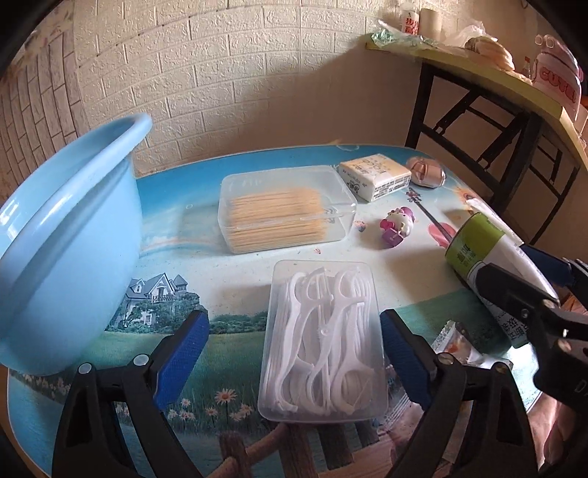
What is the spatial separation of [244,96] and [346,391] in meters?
0.69

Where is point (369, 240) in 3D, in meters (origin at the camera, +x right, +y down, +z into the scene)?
(0.057, -0.007, 0.162)

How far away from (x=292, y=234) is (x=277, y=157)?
14.6 cm

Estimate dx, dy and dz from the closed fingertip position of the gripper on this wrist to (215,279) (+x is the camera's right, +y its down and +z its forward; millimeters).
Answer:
(-49, -16, 8)

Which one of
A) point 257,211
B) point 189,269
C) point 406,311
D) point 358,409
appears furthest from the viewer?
point 257,211

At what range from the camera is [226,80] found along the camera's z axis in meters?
0.48

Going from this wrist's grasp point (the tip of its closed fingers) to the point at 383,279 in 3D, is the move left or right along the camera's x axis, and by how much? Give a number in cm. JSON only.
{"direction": "right", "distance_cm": 5.9}

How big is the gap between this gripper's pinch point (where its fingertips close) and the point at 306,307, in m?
0.03

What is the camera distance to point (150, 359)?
6.6 centimetres

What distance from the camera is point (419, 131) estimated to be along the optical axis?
1.877 feet

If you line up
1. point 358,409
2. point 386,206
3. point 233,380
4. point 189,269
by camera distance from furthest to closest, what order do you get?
point 386,206, point 189,269, point 233,380, point 358,409

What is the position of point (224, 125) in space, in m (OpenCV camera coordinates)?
(-0.206, -0.372, 0.584)

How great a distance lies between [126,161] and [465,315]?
0.754 feet

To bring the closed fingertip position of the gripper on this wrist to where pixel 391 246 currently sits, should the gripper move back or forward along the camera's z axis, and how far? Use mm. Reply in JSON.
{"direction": "forward", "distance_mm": 27}

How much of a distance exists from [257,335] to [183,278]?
0.214 ft

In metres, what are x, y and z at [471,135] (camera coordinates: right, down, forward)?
(0.720, -0.463, 0.612)

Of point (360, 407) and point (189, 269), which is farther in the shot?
point (189, 269)

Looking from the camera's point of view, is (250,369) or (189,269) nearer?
(250,369)

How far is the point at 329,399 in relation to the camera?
0.07m

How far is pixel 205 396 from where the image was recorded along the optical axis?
89mm

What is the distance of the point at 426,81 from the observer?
44.3 cm

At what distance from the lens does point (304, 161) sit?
24.8 centimetres

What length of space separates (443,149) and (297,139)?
2.183 ft

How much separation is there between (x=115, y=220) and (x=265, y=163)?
0.18 m

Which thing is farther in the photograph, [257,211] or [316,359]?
[257,211]

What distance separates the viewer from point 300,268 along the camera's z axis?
12.0 centimetres

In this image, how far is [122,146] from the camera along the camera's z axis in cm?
6.9
